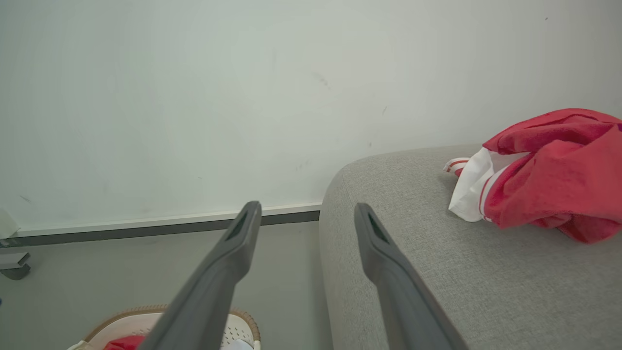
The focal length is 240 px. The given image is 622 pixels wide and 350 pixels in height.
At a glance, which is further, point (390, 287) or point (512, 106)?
point (512, 106)

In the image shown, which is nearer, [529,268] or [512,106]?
[529,268]

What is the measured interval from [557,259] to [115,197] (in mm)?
939

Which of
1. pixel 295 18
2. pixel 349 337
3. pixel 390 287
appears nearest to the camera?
pixel 390 287

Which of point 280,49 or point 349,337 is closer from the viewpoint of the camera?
point 349,337

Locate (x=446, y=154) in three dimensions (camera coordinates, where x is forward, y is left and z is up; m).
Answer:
(0.370, -0.215, 0.062)

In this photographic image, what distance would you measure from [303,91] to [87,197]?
2.324 ft

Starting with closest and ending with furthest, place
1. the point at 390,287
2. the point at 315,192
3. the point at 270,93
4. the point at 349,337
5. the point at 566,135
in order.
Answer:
the point at 390,287, the point at 566,135, the point at 349,337, the point at 270,93, the point at 315,192

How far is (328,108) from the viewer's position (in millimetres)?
596

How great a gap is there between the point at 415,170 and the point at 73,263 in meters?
0.984

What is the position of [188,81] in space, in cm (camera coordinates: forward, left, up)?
(53.8, 28.0, 25.8)

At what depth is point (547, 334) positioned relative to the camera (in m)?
0.152

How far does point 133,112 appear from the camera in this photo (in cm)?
56.5

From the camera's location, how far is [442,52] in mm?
541

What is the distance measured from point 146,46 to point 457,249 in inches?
26.47

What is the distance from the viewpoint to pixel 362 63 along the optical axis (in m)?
0.545

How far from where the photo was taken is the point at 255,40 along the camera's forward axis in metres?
0.505

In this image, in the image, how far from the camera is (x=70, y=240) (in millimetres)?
762

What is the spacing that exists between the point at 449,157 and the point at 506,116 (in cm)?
46.1

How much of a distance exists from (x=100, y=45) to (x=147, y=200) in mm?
407

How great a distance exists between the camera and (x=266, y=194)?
2.387 feet

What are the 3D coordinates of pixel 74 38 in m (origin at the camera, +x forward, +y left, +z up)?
(0.469, 0.503, 0.330)

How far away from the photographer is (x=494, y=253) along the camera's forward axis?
209mm
